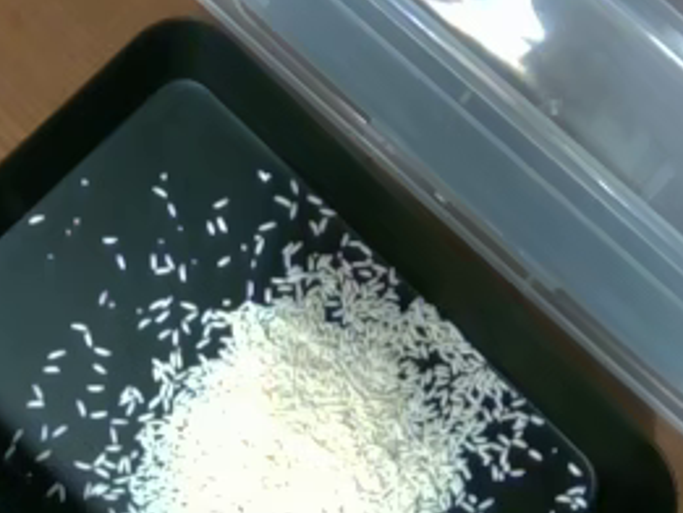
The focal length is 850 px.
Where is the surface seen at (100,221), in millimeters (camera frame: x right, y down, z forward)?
(-99, -14, 338)

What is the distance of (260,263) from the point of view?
34.9 cm

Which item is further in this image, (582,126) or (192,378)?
(582,126)

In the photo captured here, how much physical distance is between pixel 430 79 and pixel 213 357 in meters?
0.135

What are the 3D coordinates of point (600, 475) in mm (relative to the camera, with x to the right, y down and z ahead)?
(103, 89, 364)

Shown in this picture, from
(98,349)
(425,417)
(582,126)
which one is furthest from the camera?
(582,126)

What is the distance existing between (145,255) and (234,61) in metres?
0.089

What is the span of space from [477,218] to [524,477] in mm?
106

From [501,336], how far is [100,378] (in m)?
0.163

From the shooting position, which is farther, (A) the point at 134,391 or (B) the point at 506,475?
(B) the point at 506,475

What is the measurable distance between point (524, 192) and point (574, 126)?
84mm

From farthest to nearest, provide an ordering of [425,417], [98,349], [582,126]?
[582,126] > [425,417] > [98,349]

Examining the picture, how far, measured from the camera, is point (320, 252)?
0.356 meters

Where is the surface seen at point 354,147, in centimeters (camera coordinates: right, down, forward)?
(0.4, -4.4, 35.6)

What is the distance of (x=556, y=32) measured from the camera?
39.3 cm

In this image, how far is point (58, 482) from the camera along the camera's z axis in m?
0.316

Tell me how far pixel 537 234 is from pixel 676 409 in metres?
0.099

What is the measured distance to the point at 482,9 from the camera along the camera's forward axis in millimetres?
388

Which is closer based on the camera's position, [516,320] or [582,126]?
[516,320]

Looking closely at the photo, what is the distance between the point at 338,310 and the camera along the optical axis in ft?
1.159

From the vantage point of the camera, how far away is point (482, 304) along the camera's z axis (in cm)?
36.1

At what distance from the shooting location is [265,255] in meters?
0.350

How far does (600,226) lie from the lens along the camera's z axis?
29.8cm
